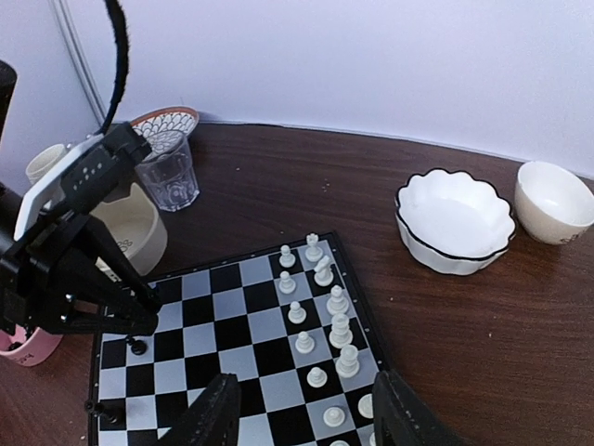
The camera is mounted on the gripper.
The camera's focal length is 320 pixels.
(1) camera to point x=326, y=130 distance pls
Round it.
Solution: Approximately 53cm
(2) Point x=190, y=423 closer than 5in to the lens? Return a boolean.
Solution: True
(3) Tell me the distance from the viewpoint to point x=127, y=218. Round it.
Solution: Approximately 40cm
